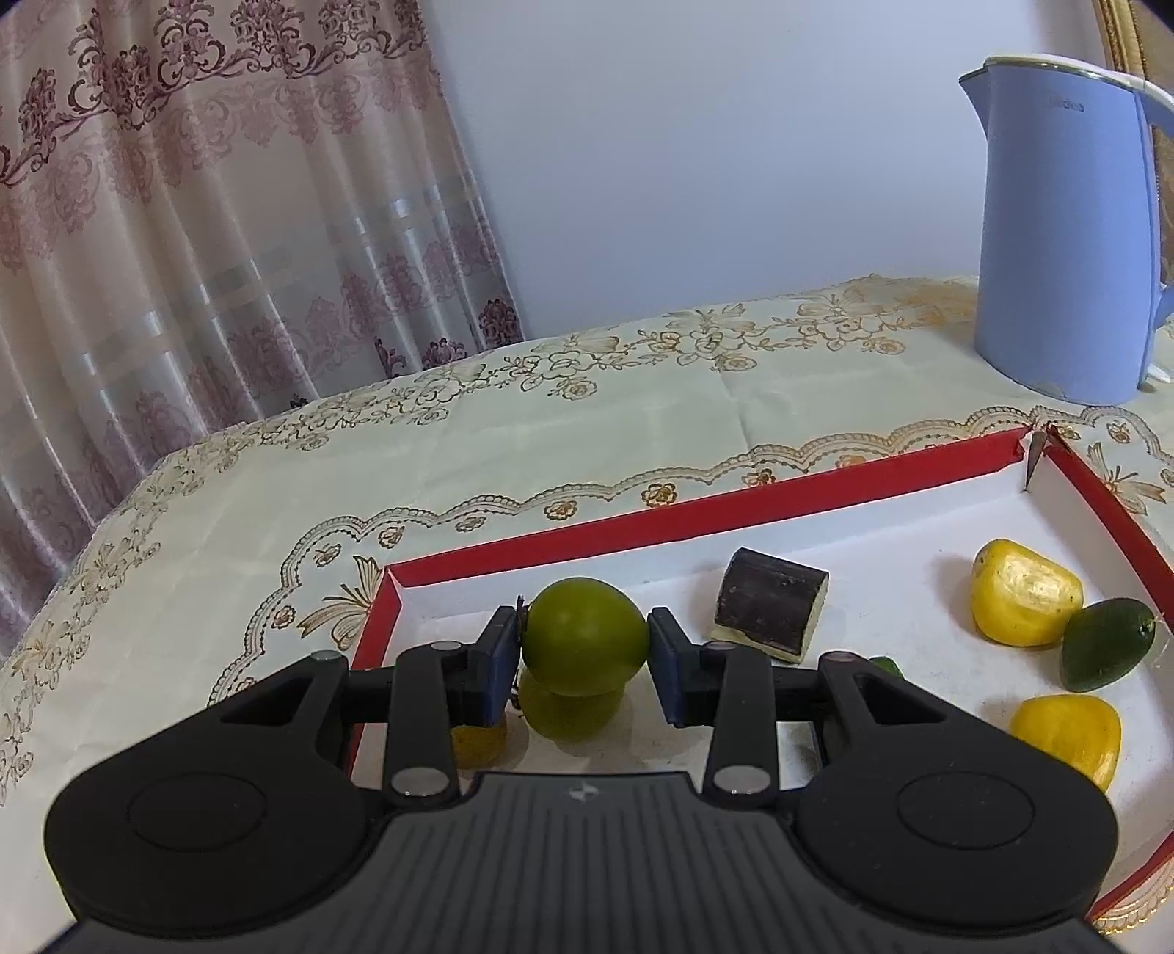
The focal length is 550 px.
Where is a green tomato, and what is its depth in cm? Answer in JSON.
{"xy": [585, 641], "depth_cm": 13.0}
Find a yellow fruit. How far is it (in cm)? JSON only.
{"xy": [1025, 597], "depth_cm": 14.7}
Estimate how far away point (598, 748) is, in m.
0.176
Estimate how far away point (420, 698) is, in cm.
7.9
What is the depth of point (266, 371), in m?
0.820
